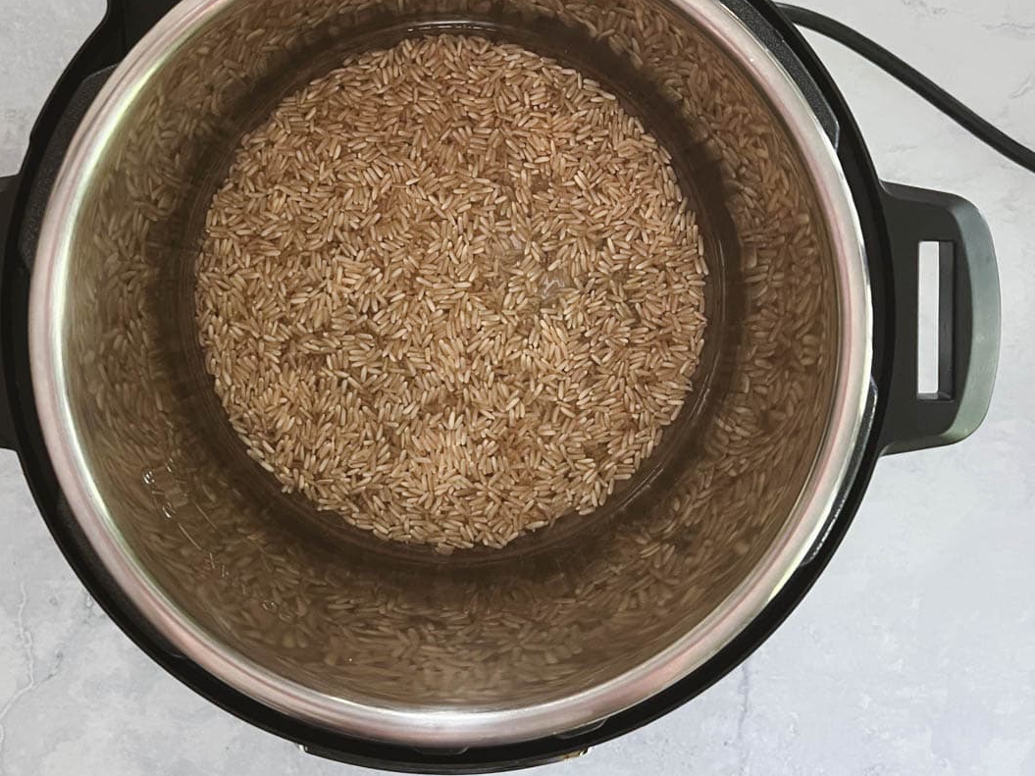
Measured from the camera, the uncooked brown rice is 0.593 meters away.
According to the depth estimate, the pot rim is 0.484 meters from the camera.
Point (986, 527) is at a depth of 0.625 meters.
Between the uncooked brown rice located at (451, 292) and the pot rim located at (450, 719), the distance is 0.164 meters.
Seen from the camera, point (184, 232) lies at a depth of 0.586 meters.
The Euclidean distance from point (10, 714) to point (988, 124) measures 0.434 meters.
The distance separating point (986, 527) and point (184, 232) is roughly 0.326 meters.
